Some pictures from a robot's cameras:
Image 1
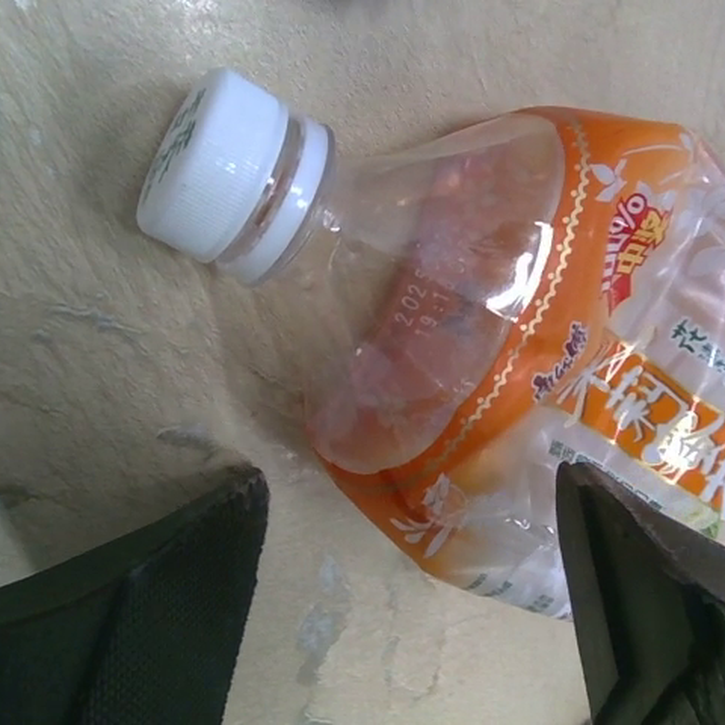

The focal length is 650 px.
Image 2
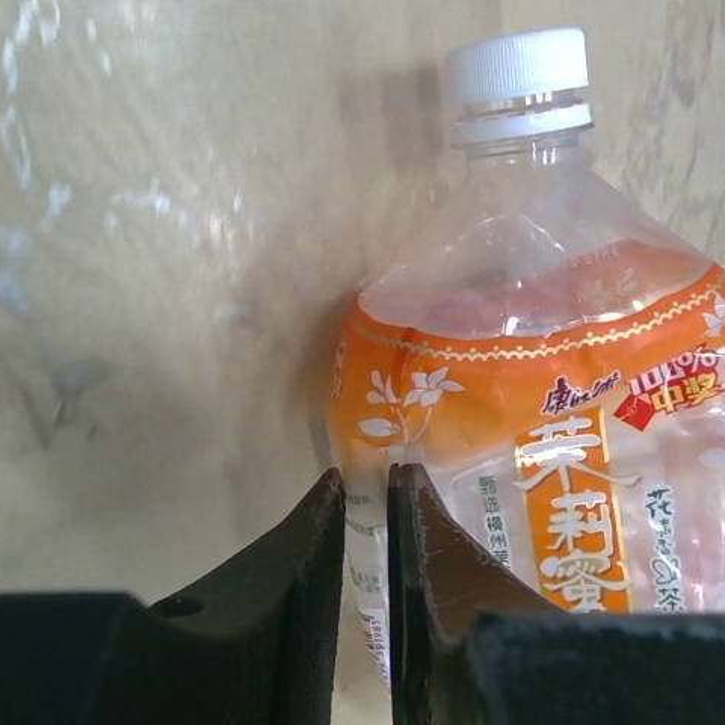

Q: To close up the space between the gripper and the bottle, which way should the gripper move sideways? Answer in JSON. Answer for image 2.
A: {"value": "right"}
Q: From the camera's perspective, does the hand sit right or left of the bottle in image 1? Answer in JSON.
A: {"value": "left"}
